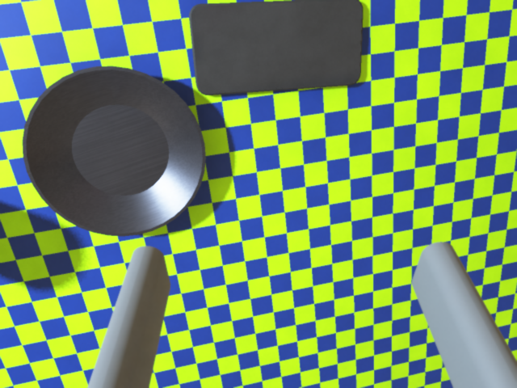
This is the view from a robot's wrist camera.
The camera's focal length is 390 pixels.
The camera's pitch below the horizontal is 68 deg.
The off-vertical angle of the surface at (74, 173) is 64 deg.
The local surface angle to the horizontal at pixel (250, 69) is 0 deg.
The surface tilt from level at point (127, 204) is 28 deg.
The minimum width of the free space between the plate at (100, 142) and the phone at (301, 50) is 2.3 cm.
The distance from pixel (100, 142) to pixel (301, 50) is 20.6 cm.
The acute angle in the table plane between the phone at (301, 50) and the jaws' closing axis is 2 deg.
